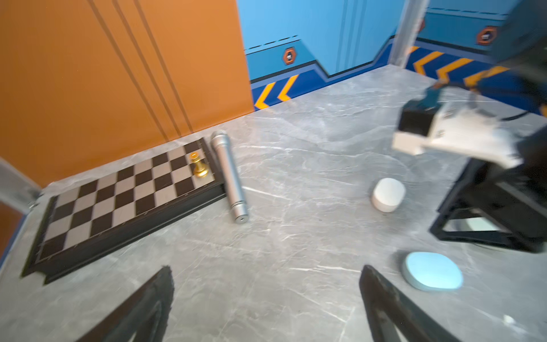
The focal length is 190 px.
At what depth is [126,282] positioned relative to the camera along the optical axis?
0.295 meters

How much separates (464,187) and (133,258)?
1.456 ft

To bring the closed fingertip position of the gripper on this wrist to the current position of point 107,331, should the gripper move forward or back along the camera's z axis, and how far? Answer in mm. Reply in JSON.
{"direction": "back", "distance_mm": 34}

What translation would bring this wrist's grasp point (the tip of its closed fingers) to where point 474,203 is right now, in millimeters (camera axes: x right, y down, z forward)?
(183, -21, 74)

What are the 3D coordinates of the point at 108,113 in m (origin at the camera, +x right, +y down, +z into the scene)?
(-0.379, -0.121, 0.459)

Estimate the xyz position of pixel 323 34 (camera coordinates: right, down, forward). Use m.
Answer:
(0.170, -0.374, 0.574)

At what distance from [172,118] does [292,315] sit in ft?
1.665

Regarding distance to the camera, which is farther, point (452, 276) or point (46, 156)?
point (46, 156)

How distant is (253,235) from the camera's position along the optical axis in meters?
0.323

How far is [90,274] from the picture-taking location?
310 mm

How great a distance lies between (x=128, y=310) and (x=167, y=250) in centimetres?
29.2

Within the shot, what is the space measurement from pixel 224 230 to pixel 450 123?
324 millimetres

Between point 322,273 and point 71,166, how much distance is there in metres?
0.636

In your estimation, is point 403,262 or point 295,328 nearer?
point 295,328

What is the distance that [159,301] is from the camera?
0.083 m

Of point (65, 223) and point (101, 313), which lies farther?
point (65, 223)

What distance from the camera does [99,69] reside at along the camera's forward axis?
0.407 meters

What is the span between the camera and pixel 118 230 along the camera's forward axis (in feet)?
1.037

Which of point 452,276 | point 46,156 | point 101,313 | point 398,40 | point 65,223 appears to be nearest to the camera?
point 452,276

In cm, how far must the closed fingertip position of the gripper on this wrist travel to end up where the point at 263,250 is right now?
22.2

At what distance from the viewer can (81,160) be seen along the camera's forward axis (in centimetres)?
49.3

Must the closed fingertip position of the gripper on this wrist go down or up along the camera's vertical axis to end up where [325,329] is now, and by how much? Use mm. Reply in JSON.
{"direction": "down", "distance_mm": 133}

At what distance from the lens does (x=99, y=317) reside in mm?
267

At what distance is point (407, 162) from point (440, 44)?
50.4 centimetres

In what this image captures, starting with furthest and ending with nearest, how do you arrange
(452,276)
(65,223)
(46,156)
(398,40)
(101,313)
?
(398,40)
(46,156)
(65,223)
(101,313)
(452,276)

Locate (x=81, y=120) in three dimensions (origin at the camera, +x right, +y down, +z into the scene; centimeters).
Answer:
(-42.8, -10.2, 44.4)

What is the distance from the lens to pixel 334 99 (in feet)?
1.938
